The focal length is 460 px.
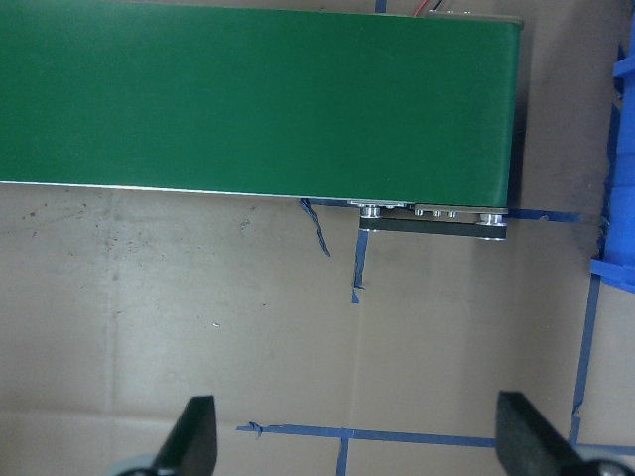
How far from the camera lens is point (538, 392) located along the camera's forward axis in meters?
0.47

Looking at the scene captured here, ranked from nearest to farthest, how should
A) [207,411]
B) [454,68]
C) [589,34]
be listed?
1. [207,411]
2. [454,68]
3. [589,34]

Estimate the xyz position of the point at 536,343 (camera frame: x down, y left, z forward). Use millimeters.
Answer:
(108, -221, 471)

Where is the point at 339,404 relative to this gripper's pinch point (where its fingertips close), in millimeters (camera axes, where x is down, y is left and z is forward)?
(114, -9, 317)

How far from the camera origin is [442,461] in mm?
483

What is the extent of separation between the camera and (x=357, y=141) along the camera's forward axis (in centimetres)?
38.2

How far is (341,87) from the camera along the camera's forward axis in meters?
0.38

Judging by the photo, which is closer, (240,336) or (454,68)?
(454,68)

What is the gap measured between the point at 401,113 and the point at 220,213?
0.20 metres

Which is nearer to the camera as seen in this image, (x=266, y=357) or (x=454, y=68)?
(x=454, y=68)

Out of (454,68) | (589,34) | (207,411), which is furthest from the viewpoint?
(589,34)

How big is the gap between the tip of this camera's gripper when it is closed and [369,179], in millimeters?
249

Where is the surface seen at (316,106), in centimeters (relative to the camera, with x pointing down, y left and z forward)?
(-10.8, 0.3, 38.0)

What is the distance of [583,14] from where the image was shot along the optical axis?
0.44 metres

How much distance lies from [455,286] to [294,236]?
0.559 feet

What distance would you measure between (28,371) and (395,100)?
0.45 meters

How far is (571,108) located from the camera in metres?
0.45

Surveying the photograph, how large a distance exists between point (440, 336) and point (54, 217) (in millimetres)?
407

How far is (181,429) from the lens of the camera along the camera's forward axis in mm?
123

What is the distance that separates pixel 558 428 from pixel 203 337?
1.245 feet

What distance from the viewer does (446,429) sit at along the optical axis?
0.48 metres

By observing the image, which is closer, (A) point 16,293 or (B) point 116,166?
(B) point 116,166

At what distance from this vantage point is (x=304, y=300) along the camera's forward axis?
0.47 metres

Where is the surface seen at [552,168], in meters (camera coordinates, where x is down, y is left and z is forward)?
(-0.069, -0.229, 0.454)

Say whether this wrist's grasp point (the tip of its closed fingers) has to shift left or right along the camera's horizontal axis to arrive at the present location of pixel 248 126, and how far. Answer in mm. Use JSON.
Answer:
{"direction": "left", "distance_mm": 70}

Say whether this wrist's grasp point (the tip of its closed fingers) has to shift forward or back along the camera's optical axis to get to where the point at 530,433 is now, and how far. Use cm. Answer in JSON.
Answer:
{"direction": "back", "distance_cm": 3.8}

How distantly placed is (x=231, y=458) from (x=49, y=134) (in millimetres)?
359
